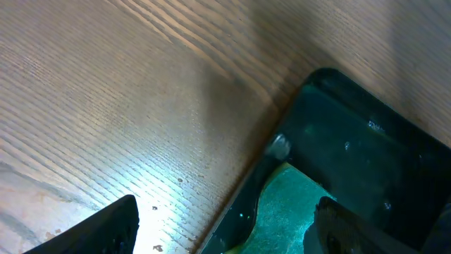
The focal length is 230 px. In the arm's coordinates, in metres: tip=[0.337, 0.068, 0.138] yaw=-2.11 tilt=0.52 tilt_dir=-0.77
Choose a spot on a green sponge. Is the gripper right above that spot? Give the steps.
Green sponge: at (289, 204)
Going straight down, the gripper lands at: (207, 165)
Error right in the image ≈ 0.079 m
Error up in the image ≈ -0.036 m
Image right, in the arm's axes = (cos(yaw), sin(yaw)) = (cos(-2.11), sin(-2.11)) = (-0.513, -0.858)
Image up, in the arm's axes = (-sin(yaw), cos(yaw)) = (0.858, -0.513)
Move = error right × image right + error up × image up = 0.079 × (-0.513, -0.858) + (-0.036) × (0.858, -0.513) = (-0.071, -0.049) m
Goal = tip + move = (0.337, 0.068) + (-0.071, -0.049) = (0.266, 0.019) m
Distance to move = √((-0.071)² + (-0.049)²) = 0.086 m
Lined up (within 0.02 m)? 0.086 ≥ 0.02, so no
